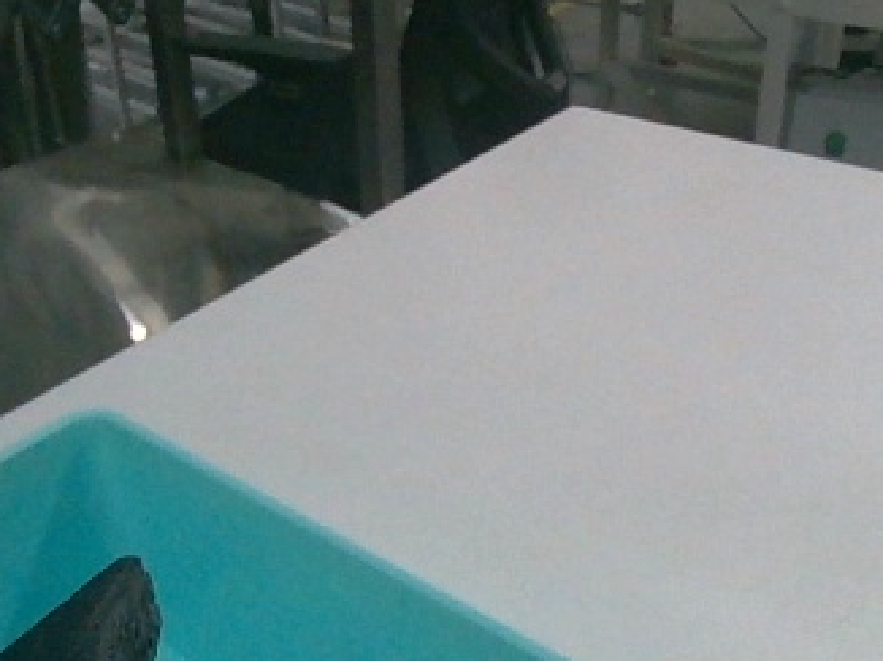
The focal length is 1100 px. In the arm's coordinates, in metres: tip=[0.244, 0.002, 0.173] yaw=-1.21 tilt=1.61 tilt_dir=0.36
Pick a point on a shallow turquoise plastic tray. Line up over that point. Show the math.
Shallow turquoise plastic tray: pixel (442, 659)
Going straight down, the gripper lands: below the image
Offset right in the image ≈ -0.030 m
Offset up in the image ≈ 0.148 m
Image right, in the arm's axes = (cos(yaw), sin(yaw)) = (cos(-1.21), sin(-1.21)) = (0.353, -0.936)
Image up, in the arm's axes = (-sin(yaw), cos(yaw)) = (0.936, 0.353)
Move = offset right × image right + offset up × image up = -0.030 × (0.353, -0.936) + 0.148 × (0.936, 0.353) = (0.128, 0.080) m
Goal = tip + move = (0.244, 0.002) + (0.128, 0.080) = (0.372, 0.082) m
Length of the move = √(0.128² + 0.080²) = 0.151 m
Lined up before moving (within 0.02 m)? 0.151 ≥ 0.02, so no
